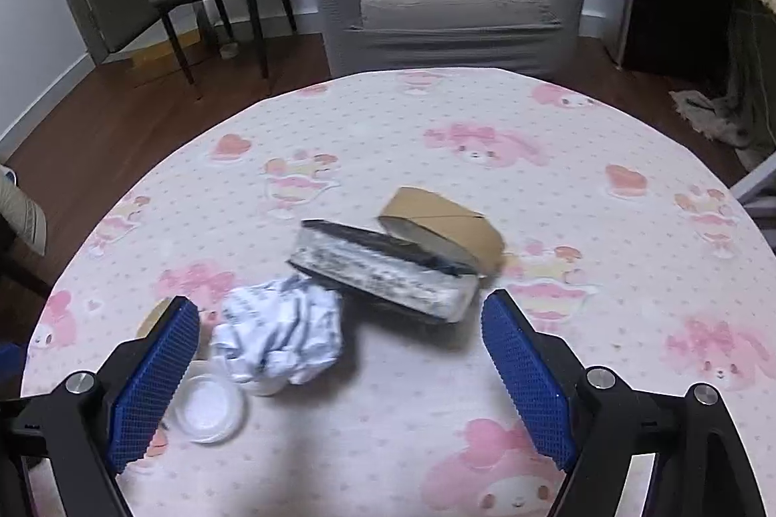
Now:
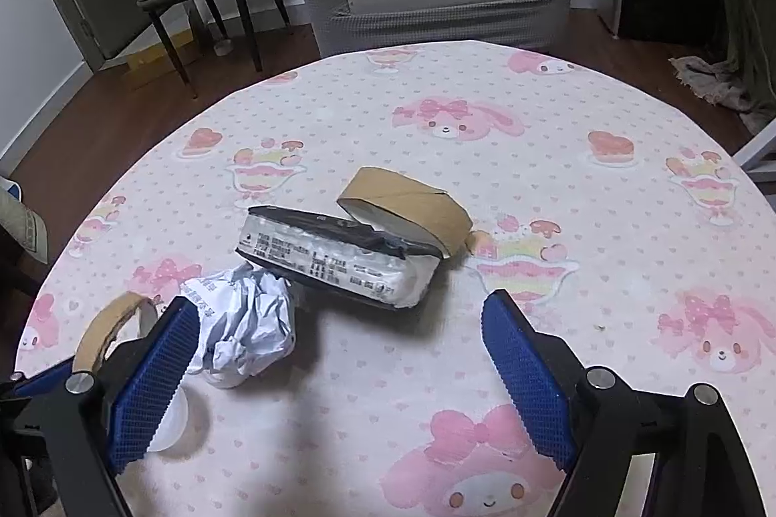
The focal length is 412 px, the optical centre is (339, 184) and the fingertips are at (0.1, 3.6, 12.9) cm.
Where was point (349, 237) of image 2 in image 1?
[406, 255]
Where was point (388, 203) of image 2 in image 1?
[429, 223]
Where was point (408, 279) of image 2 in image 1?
[460, 296]
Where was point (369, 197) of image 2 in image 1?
[411, 216]
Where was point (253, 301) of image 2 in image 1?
[305, 312]
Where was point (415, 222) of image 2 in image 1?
[456, 243]
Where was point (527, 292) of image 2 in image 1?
[551, 312]
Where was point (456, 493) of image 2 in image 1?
[488, 495]
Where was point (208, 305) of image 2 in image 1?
[260, 315]
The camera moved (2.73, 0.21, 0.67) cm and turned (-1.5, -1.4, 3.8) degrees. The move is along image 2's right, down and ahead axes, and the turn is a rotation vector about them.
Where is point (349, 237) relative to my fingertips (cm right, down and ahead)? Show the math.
Match in image 1: (406, 255)
Lens distortion: small
Corrected for the turn = (406, 255) rotated by (1.5, 1.4, -3.8) degrees = (420, 239)
Parallax in x = 420 - 349 = 71 px
Pixels from centre = 420 - 339 = 81 px
Depth = (focal length · move right - pixels from centre · move ahead) / parallax = (412 · 2.73 - 81 · 0.67) / 71 = (1124.76 - 54.27) / 71 = 1070.49 / 71 = 15.1 cm
Right of the camera = (x - centre x) · depth / focal length = (349 - 339) · 15.1 / 412 = 0.4 cm
Down from the camera = (y - centre y) · depth / focal length = (237 - 184) · 15.1 / 412 = 1.9 cm
From the fingertips = (right, down, depth) - fingertips = (0.4, 1.9, 15.1) - (0.1, 3.6, 12.9) = (0.3, -1.7, 2.2) cm
If I closed now, would that point be between the fingertips? no
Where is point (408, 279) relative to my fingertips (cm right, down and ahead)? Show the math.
Match in image 1: (460, 296)
Lens distortion: too large to triangulate
Estimated depth ≈ 13.5 cm
Right of the camera = (x - centre x) · depth / focal length = (408 - 339) · 13.5 / 412 = 2.3 cm
Down from the camera = (y - centre y) · depth / focal length = (279 - 184) · 13.5 / 412 = 3.1 cm
From the fingertips = (right, down, depth) - fingertips = (2.3, 3.1, 13.5) - (0.1, 3.6, 12.9) = (2.2, -0.5, 0.6) cm
If I closed now, would that point be between the fingertips? maybe
